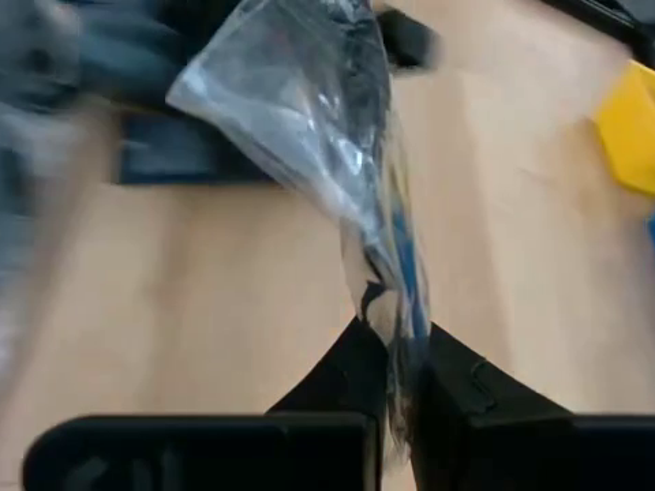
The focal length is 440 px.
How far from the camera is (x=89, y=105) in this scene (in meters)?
0.227

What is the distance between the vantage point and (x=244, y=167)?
22.9cm

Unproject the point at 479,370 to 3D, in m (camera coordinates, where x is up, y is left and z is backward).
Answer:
(-0.020, -0.024, -0.070)

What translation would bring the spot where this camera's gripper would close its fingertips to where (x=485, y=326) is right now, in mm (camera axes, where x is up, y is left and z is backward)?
(-28, -77, -145)

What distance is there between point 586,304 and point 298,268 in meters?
0.207

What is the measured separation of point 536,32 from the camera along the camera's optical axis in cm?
48.0

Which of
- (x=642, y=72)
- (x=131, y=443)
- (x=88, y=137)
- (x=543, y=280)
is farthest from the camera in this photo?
(x=642, y=72)

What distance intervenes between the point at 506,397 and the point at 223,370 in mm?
149

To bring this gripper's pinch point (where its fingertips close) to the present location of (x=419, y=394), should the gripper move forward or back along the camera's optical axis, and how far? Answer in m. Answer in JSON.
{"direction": "back", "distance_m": 0.032}

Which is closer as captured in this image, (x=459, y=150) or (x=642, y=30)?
(x=459, y=150)

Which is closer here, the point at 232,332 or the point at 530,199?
the point at 232,332

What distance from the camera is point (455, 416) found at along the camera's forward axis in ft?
0.196

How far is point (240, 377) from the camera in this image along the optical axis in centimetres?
19.0

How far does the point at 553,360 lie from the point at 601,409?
1.56 inches

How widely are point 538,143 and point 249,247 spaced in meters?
0.279

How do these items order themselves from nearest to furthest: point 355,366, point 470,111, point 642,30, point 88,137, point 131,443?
point 131,443 → point 355,366 → point 88,137 → point 470,111 → point 642,30

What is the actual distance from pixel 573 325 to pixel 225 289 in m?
0.223

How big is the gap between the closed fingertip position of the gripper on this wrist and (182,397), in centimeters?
10.9

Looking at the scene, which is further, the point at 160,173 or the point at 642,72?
the point at 642,72

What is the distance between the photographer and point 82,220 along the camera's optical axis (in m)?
0.198

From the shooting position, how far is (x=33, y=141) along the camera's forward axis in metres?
0.202

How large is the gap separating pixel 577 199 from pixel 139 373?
1.120 ft

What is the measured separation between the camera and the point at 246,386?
0.620ft

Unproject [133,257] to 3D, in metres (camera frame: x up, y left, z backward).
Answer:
(-0.005, 0.086, -0.198)

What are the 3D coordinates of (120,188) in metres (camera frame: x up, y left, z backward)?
(0.027, 0.098, -0.212)

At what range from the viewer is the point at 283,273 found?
0.728ft

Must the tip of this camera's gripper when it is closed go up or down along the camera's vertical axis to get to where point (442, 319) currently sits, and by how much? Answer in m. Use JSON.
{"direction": "down", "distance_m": 0.022}
